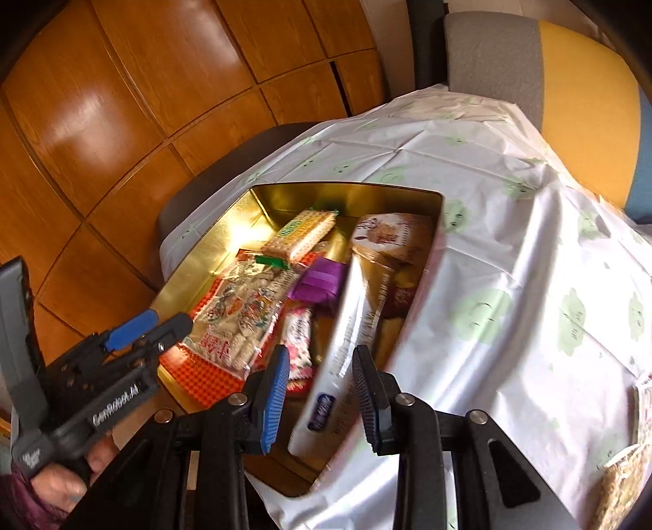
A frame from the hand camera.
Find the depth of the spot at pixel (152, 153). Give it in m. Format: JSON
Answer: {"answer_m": 0.60}
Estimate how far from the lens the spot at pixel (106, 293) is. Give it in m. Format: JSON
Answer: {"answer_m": 0.69}
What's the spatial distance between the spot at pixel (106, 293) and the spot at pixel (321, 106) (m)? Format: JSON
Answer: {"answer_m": 1.17}
